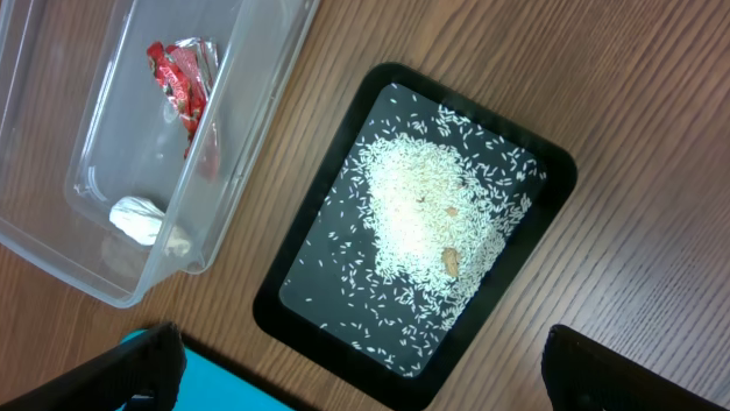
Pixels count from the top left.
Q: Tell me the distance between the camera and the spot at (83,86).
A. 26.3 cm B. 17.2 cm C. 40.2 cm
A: C
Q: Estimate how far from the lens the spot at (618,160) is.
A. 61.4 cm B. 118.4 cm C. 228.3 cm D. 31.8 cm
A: D
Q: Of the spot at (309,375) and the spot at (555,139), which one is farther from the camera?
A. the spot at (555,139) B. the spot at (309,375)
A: B
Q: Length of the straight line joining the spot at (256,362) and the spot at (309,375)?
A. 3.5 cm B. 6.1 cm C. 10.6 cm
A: B
